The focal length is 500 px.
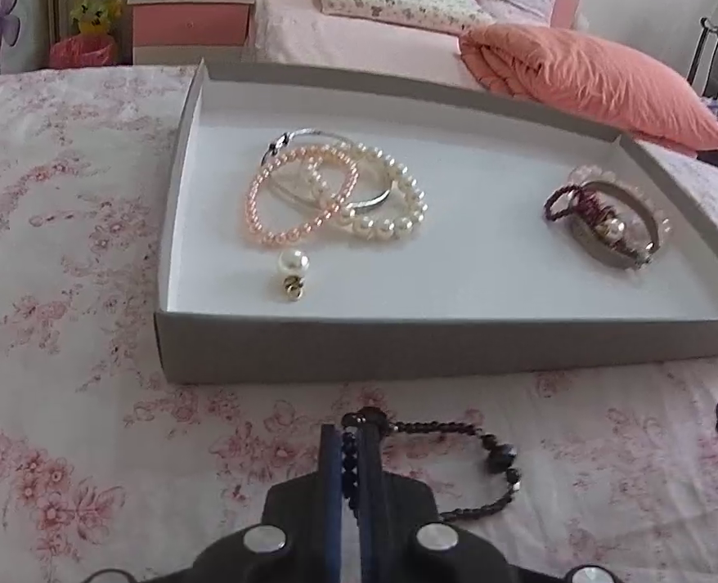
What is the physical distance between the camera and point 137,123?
10.78 inches

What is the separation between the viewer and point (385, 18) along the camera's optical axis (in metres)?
1.580

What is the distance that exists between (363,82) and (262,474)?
252mm

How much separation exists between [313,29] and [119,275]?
1.444 metres

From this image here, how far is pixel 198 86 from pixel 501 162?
0.197m

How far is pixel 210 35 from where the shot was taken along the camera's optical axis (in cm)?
164.4

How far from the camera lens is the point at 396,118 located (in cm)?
31.9

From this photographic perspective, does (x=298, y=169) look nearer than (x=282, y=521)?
No

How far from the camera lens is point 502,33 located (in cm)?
125.8

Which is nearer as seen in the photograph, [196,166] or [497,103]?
[196,166]

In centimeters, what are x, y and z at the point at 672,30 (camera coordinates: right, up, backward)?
(186.9, 158.1, -227.2)

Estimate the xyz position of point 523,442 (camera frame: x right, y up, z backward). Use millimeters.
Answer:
(60, -54, -171)

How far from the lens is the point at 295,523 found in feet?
0.251

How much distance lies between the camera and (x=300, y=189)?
0.240m

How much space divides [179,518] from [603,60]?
54.52 inches

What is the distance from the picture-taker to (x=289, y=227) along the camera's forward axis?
226 mm

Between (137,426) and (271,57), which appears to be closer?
(137,426)

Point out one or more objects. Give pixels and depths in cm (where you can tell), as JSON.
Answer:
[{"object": "black bead bracelet", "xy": [482, 447]}, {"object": "grey tray", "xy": [433, 345], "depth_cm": 16.4}]
